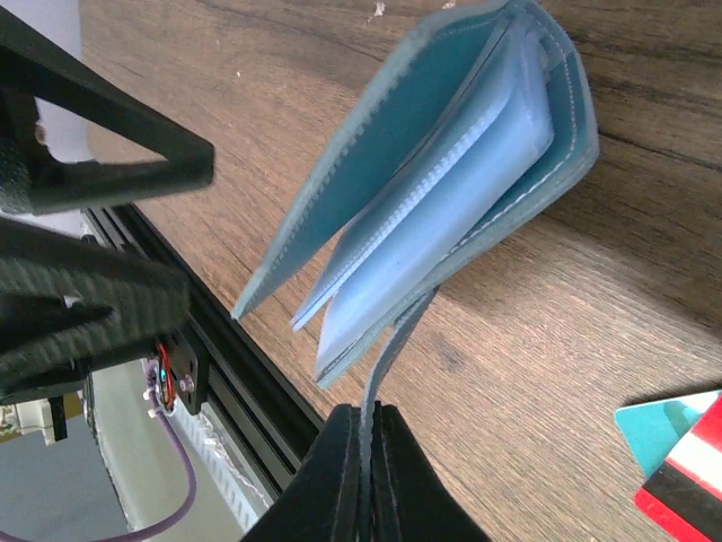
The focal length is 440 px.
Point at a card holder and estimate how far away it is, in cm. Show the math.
Position in the image: (424, 197)
Opposite edges: (350, 114), (468, 260)
Size in the image = √((468 - 350)² + (260 - 114)²) = 188 px
Real size ≈ 3.6 cm
Distance from the camera = focal length · real size / size in the image = 440 · 3.6 / 188 = 8.4 cm
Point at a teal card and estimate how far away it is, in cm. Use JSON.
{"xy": [652, 426], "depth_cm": 11.7}
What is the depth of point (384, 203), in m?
0.090
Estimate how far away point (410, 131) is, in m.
0.083
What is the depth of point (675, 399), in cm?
11.3
